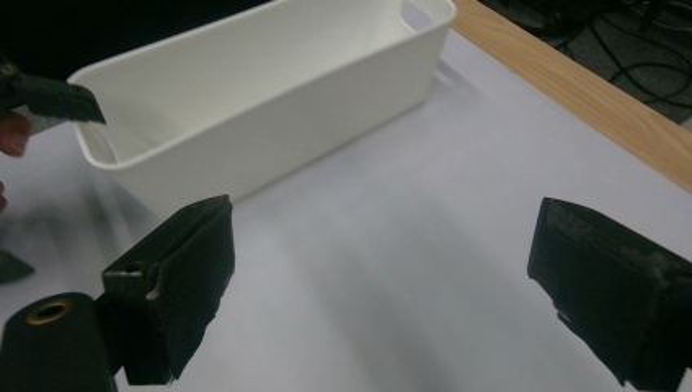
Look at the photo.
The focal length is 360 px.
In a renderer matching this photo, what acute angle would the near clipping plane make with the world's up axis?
59°
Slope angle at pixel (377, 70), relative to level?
87°
